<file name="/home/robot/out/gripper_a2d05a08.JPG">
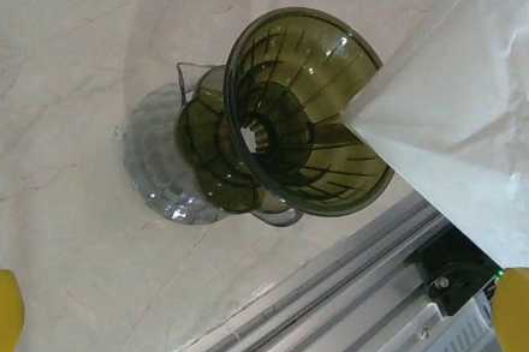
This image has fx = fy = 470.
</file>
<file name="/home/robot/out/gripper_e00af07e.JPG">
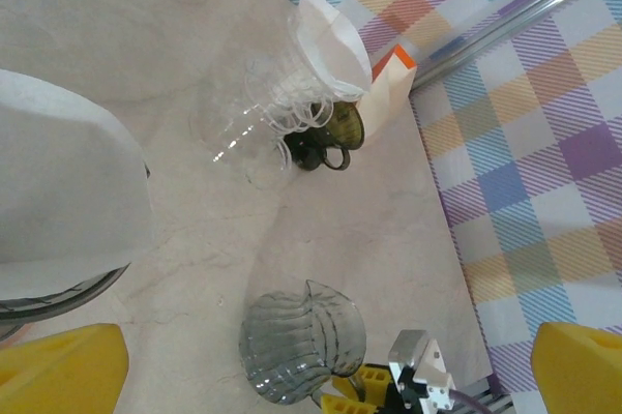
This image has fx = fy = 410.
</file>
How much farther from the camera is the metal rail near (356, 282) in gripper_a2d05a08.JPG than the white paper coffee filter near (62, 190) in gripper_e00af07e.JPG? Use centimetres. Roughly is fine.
23 cm.
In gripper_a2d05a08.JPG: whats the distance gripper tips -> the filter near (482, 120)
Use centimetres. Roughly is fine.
12 cm.
